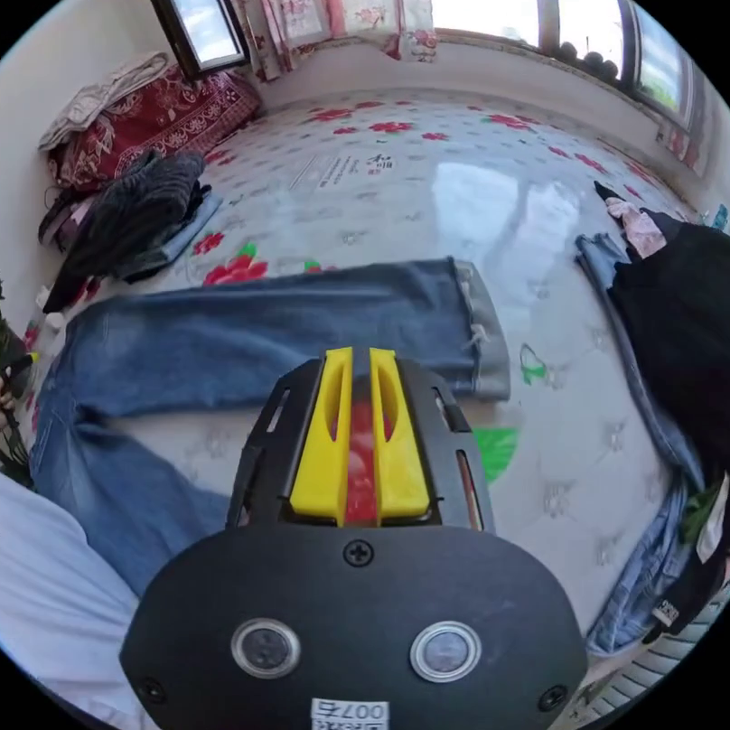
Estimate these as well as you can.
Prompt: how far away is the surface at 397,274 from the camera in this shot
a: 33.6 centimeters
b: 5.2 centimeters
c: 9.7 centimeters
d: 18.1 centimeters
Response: a

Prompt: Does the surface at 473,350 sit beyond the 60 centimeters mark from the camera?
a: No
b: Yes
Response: a

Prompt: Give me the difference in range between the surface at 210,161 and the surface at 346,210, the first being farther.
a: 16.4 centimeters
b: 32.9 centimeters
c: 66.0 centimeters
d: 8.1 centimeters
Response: b

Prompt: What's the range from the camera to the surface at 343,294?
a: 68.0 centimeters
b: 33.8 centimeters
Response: b

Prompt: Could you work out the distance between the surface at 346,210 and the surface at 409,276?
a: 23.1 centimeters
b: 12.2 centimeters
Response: a

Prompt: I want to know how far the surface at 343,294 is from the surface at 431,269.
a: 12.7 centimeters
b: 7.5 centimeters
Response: a

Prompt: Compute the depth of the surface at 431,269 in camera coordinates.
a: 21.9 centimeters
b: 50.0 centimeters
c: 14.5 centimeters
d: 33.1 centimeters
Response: d

